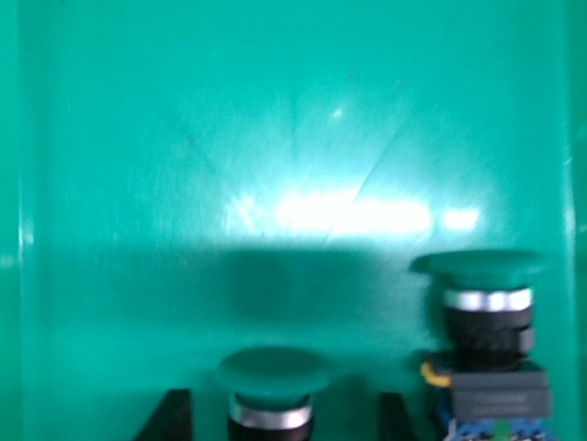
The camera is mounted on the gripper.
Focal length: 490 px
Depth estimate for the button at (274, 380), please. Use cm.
around 16.4 cm
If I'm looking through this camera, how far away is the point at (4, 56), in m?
around 0.192 m
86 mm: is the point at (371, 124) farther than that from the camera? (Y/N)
Y
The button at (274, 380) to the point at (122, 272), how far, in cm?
around 7.4 cm
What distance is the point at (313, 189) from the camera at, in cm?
around 19.0 cm
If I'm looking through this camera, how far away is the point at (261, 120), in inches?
around 7.6 in
